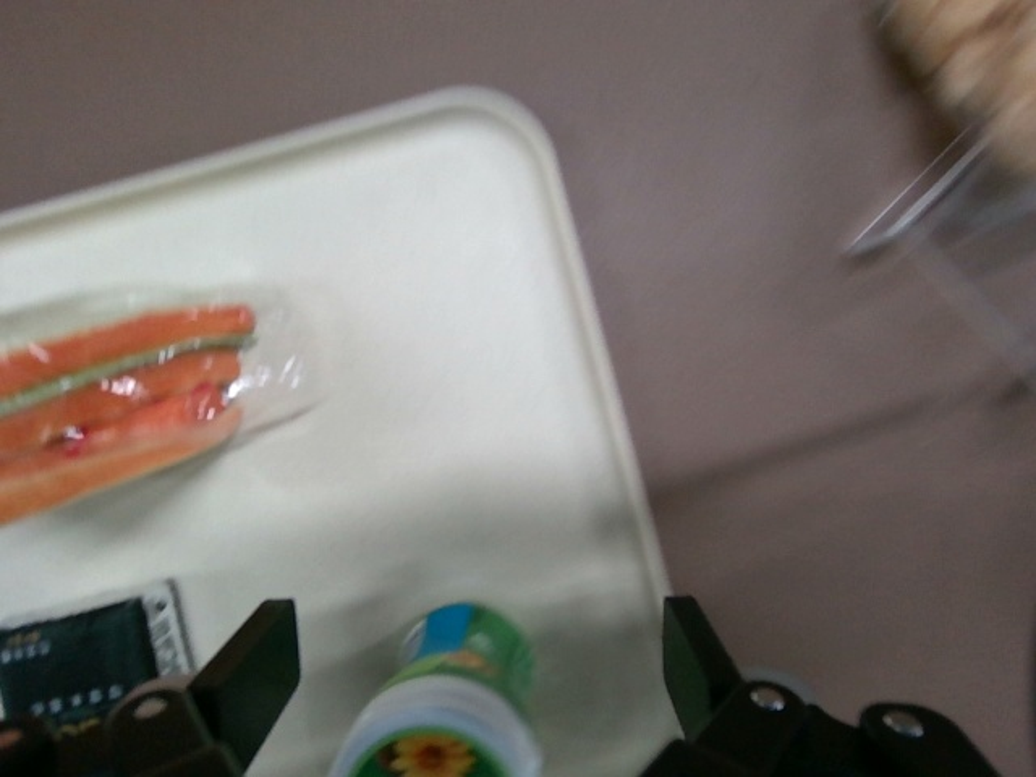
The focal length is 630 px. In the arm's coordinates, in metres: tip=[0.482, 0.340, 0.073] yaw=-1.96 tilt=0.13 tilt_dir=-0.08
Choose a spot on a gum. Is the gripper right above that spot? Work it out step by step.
Gum: at (457, 688)
Spot straight below the gripper: (510, 528)
Error right in the image ≈ -0.010 m
Error up in the image ≈ -0.026 m
Image right, in the arm's axes = (cos(yaw), sin(yaw)) = (cos(-1.96), sin(-1.96)) = (-0.379, -0.925)
Image up, in the arm's axes = (-sin(yaw), cos(yaw)) = (0.925, -0.379)
Move = error right × image right + error up × image up = -0.010 × (-0.379, -0.925) + (-0.026) × (0.925, -0.379) = (-0.020, 0.019) m
Target = tip + move = (0.482, 0.340) + (-0.020, 0.019) = (0.462, 0.359) m
Distance to move = √((-0.020)² + 0.019²) = 0.028 m
Lined up (within 0.02 m)? 0.028 ≥ 0.02, so no
